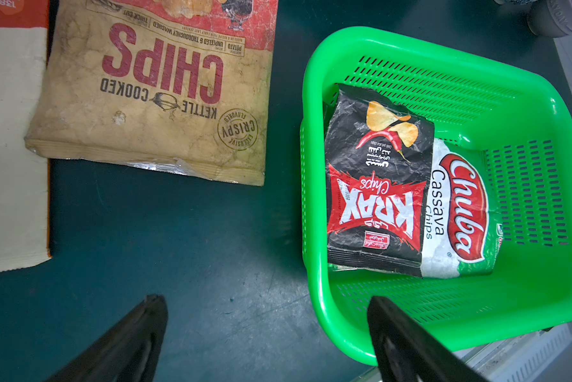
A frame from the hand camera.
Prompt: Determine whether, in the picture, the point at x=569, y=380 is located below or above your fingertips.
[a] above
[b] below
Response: b

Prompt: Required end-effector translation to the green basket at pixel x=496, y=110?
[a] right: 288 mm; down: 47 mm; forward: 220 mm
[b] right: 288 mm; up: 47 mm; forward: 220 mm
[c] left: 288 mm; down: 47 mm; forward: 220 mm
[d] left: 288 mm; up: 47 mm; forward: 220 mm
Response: b

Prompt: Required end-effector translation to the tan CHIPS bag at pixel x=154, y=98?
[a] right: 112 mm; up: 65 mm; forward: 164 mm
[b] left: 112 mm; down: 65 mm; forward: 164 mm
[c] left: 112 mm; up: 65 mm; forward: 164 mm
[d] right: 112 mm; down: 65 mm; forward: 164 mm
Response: c

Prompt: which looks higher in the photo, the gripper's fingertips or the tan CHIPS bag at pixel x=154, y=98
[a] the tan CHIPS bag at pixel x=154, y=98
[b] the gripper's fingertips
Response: a

